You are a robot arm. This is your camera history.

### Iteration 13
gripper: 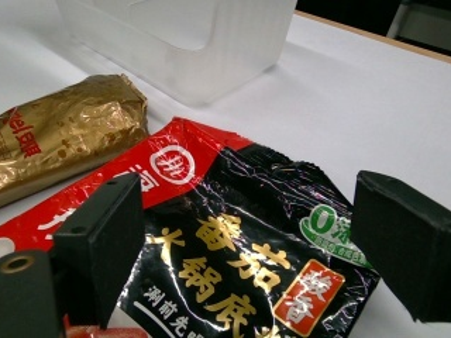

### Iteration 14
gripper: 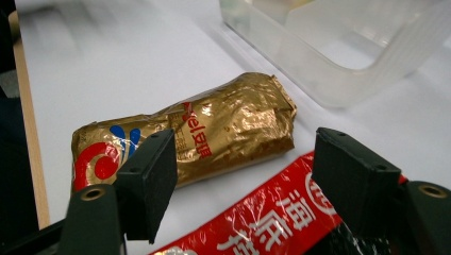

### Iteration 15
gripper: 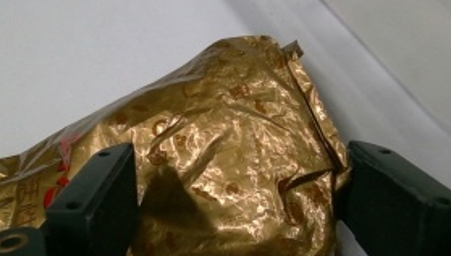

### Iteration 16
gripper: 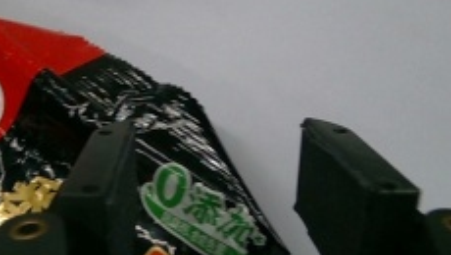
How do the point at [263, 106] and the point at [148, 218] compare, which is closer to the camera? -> point at [148, 218]
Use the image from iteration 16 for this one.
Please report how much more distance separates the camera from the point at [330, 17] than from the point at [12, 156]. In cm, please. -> 8.4
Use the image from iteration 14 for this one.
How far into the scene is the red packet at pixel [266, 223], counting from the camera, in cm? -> 12.7
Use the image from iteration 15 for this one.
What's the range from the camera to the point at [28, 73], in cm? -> 16.5
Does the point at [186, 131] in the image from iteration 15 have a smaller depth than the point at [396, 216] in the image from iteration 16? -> nope
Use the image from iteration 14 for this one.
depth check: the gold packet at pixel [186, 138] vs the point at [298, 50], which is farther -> point at [298, 50]
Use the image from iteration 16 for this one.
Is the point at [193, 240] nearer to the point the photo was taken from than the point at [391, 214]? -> nope
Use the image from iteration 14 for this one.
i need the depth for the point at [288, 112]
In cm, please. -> 18.5
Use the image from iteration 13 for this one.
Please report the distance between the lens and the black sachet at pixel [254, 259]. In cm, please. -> 14.1
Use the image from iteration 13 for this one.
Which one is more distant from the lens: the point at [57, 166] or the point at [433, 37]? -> point at [433, 37]
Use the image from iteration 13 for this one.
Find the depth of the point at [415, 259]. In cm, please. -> 7.2
